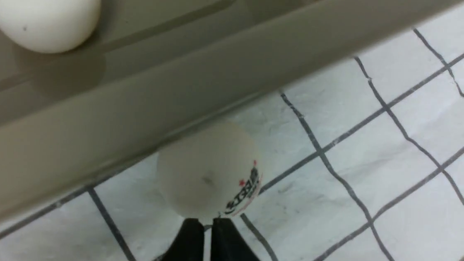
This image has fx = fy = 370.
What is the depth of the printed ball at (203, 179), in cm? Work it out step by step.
Actual size ≈ 4.5 cm
Edge pixels: (163, 197), (259, 155)
Size in pixels = √((259 − 163)² + (197 − 155)²) = 105 px
Distance = focal length × actual size ÷ size in pixels = 370 × 4.5 ÷ 105 = 15.9 cm
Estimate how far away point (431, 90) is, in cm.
19.8
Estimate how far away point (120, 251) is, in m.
0.143
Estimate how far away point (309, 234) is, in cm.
16.0
